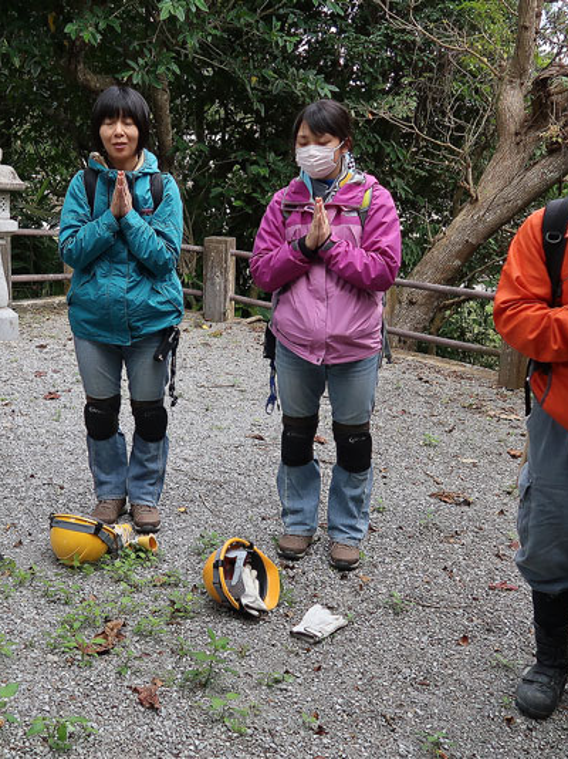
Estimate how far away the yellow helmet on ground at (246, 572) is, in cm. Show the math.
Opposite edges: (201, 576), (280, 576)
Actual size: about 29.4 cm
Size in pixels = 280 - 201 = 79 px
Focal length: about 880 px
Distance from the camera = focal length * actual size / size in pixels = 880 * 29.4 / 79 = 327.5 cm
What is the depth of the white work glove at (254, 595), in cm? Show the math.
Opposite edges: (242, 568), (258, 615)
Actual size: about 18.2 cm
Size in pixels = sqrt((258 - 242)^2 + (615 - 568)^2) = 50 px
Distance from the camera = focal length * actual size / size in pixels = 880 * 18.2 / 50 = 320.3 cm
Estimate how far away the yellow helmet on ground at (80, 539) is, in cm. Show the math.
Opposite edges: (49, 541), (120, 541)
Actual size: about 28.4 cm
Size in pixels = 120 - 49 = 71 px
Distance from the camera = focal length * actual size / size in pixels = 880 * 28.4 / 71 = 352.0 cm
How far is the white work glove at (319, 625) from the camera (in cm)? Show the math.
Opposite edges: (290, 632), (348, 620)
Actual size: about 21.2 cm
Size in pixels = sqrt((348 - 290)^2 + (632 - 620)^2) = 59 px
Distance from the camera = focal length * actual size / size in pixels = 880 * 21.2 / 59 = 316.2 cm
